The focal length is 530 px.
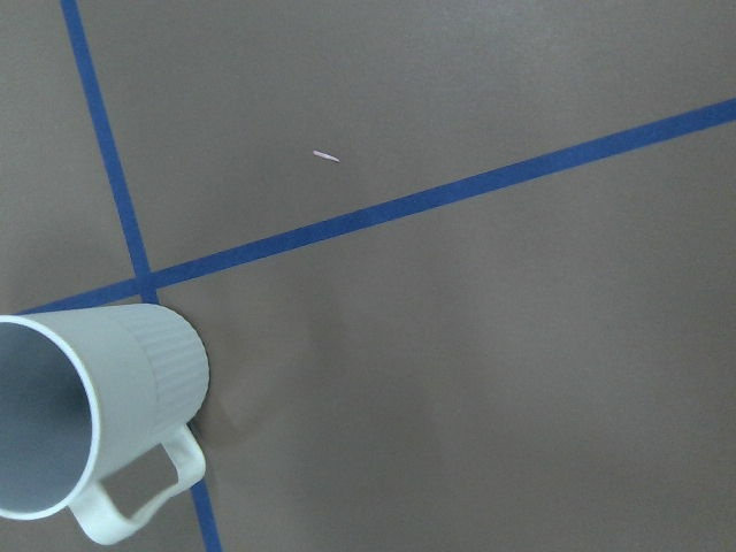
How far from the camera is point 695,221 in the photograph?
0.255m

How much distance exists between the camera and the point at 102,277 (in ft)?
1.031

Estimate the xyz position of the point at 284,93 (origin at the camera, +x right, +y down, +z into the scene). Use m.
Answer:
(-0.046, -0.099, 0.291)

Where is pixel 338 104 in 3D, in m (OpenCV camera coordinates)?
(-0.017, -0.091, 0.285)

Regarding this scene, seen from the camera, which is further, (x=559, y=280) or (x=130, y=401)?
(x=559, y=280)

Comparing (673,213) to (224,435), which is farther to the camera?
(224,435)

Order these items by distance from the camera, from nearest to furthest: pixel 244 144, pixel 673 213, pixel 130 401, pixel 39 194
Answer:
pixel 130 401 < pixel 673 213 < pixel 244 144 < pixel 39 194

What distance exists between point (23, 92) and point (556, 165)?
31.2cm

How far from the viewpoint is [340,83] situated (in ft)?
0.934

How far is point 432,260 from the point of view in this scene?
0.279 metres

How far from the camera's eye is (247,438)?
301mm

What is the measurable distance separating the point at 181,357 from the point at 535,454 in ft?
0.621

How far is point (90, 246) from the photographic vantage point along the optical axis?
0.315 m

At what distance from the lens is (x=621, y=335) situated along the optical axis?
26.3 centimetres

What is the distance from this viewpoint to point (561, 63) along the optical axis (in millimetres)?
264

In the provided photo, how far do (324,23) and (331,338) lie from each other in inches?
6.69

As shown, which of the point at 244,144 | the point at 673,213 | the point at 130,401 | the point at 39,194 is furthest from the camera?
the point at 39,194

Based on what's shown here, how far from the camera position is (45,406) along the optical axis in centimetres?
27.4

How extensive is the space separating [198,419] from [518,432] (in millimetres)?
178

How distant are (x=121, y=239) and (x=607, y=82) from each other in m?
0.277

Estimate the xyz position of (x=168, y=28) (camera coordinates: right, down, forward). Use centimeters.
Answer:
(-11.4, -14.0, 30.2)

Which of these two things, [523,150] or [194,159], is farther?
[194,159]
